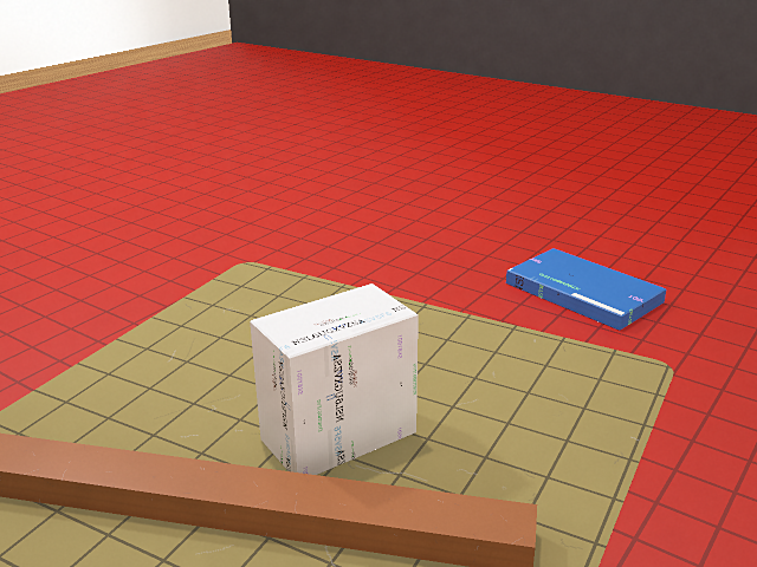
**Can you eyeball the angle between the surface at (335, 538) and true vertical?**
0 degrees.

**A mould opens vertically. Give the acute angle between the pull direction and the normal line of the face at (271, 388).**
90 degrees.

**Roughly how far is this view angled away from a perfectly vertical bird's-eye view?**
63 degrees.

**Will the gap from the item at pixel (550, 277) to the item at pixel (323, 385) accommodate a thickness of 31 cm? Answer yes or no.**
No.

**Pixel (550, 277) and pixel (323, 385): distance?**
24 cm.

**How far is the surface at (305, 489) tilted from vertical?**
90 degrees.

